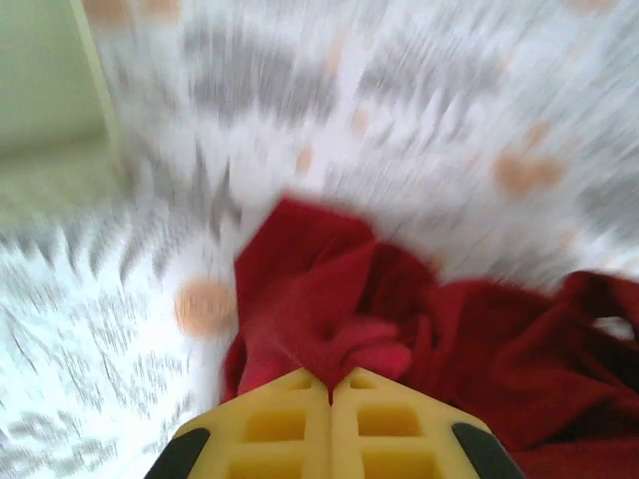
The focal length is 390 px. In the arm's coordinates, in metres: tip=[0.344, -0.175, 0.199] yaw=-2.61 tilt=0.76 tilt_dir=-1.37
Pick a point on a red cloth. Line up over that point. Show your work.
Red cloth: at (333, 299)
Going straight down, the gripper lands at: (251, 359)
Gap right in the picture ~ 0.045 m
Gap up in the picture ~ 0.036 m
Picture right, in the arm's axes = (cos(yaw), sin(yaw)) = (cos(-2.61), sin(-2.61)) = (-0.862, -0.507)
Picture up, in the arm's axes = (-sin(yaw), cos(yaw)) = (0.507, -0.862)
Move = gap right * picture right + gap up * picture up = 0.045 * (-0.862, -0.507) + 0.036 * (0.507, -0.862) = (-0.021, -0.054) m
Goal = tip + move = (0.344, -0.175) + (-0.021, -0.054) = (0.323, -0.229) m
Distance to move = sqrt((-0.021)**2 + (-0.054)**2) = 0.058 m
Lined up before moving (within 0.02 m)? 0.058 >= 0.02, so no
